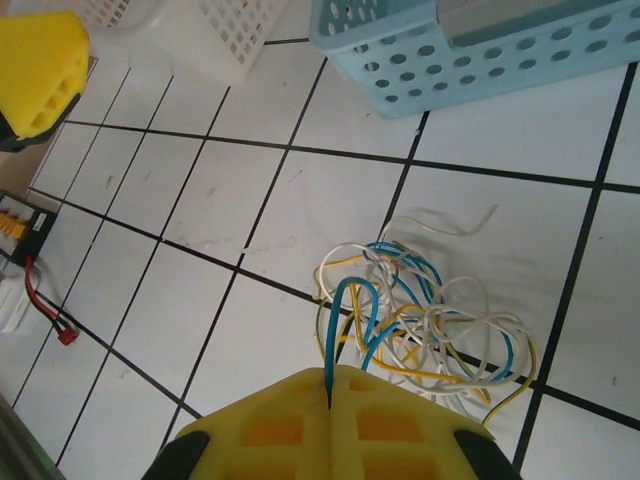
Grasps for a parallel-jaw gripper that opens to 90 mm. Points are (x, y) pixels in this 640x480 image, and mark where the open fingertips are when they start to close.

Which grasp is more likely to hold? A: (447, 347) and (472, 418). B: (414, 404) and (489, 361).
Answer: A

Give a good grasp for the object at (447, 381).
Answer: [[446, 322], [479, 450]]

